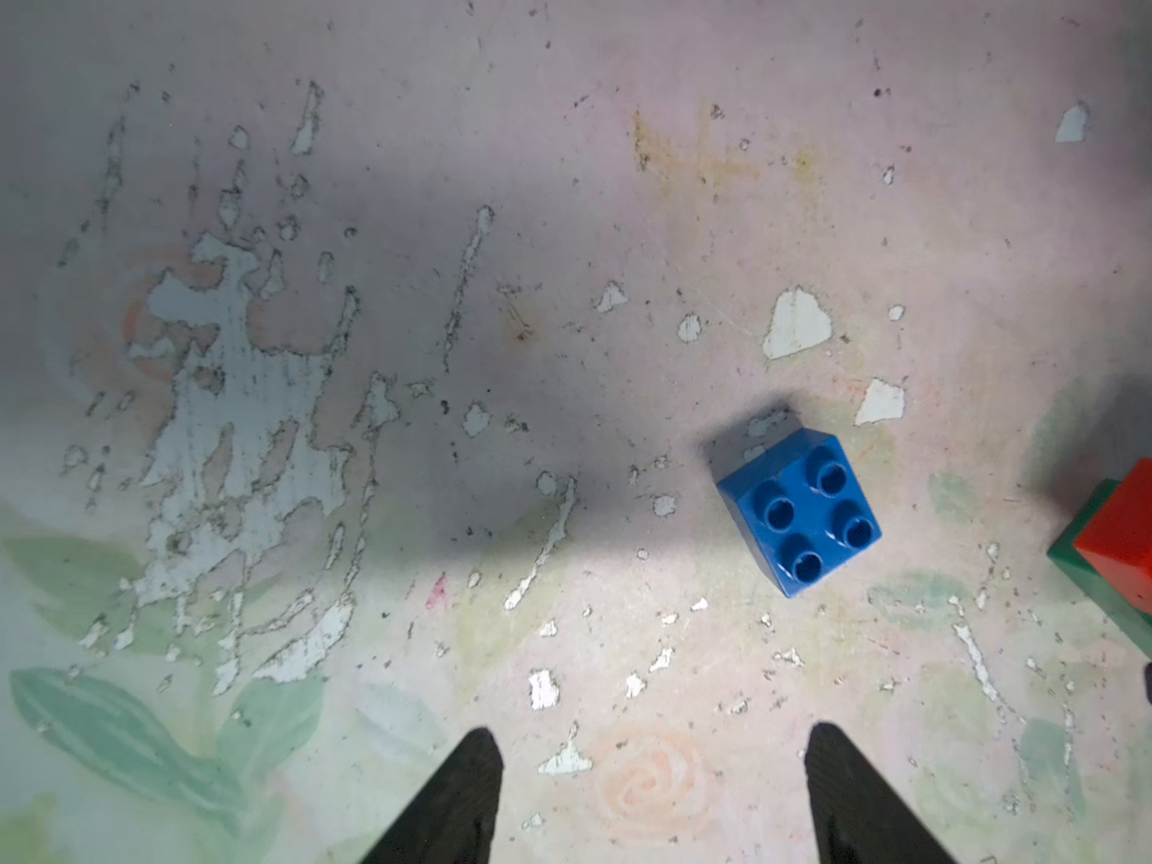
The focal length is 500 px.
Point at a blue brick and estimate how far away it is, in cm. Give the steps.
Position in the image: (800, 509)
Endpoints: (749, 543), (854, 475)
Span in the image = √((854 - 749)² + (543 - 475)²) = 125 px
Actual span ≈ 3.1 cm
Depth = focal length · actual span / span in the image = 500 · 3.1 / 125 = 12.4 cm
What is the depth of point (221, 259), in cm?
12.2
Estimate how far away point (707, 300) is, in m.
0.140
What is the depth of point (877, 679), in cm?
16.6
